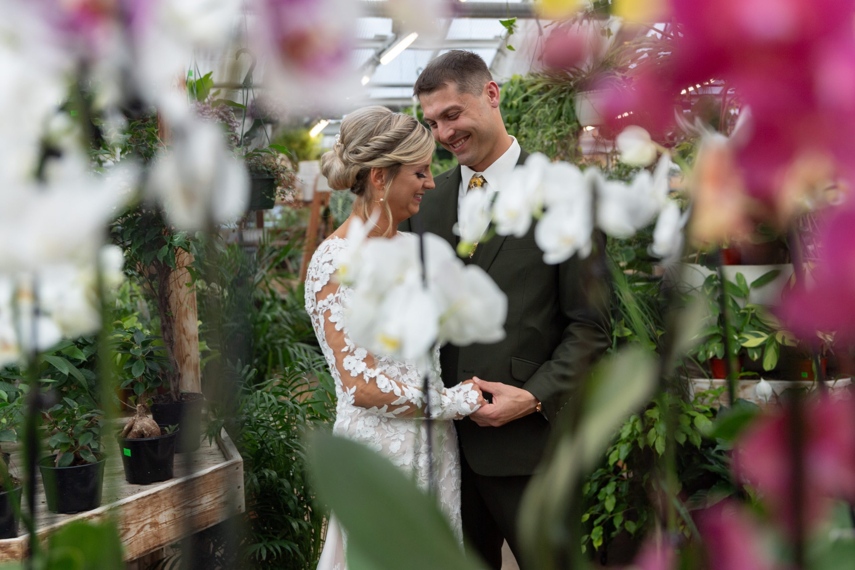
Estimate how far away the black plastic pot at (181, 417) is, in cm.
216.6
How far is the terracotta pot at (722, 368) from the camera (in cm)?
231.8
